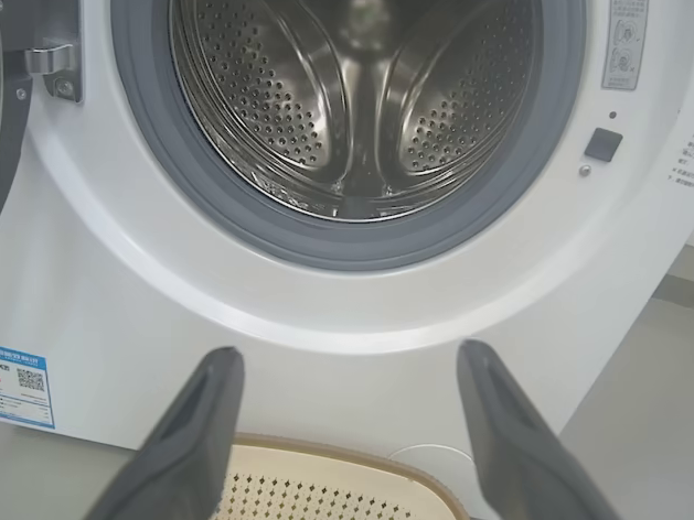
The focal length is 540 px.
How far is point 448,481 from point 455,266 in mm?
256

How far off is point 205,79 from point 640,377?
0.890 meters

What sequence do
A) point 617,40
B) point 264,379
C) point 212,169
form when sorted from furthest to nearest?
point 264,379
point 212,169
point 617,40

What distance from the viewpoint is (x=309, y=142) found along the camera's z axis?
456mm

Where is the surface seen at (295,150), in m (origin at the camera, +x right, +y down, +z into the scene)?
(-0.042, -0.090, 0.453)

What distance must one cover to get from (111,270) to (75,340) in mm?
92

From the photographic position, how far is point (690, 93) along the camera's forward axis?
0.357 m

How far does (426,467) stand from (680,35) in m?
0.440

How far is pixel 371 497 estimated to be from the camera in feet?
1.671

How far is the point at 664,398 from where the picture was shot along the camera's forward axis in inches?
35.70

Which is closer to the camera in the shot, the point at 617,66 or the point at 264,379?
the point at 617,66

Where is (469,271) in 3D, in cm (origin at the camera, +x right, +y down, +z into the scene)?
(10.3, 1.0, 45.3)

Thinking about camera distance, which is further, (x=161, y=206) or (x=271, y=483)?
(x=271, y=483)

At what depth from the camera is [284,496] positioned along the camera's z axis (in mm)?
512

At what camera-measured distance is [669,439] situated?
816mm

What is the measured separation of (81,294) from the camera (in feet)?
1.528

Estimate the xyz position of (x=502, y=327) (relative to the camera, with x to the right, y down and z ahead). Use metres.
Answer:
(0.133, 0.058, 0.459)

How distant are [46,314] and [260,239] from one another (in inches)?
7.97

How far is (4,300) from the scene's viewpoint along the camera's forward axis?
1.551 ft

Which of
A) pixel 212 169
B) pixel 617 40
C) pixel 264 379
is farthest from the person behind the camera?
pixel 264 379

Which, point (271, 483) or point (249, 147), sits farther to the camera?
point (271, 483)

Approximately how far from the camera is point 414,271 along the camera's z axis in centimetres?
45.9

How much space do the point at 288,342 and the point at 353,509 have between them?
17.8 centimetres
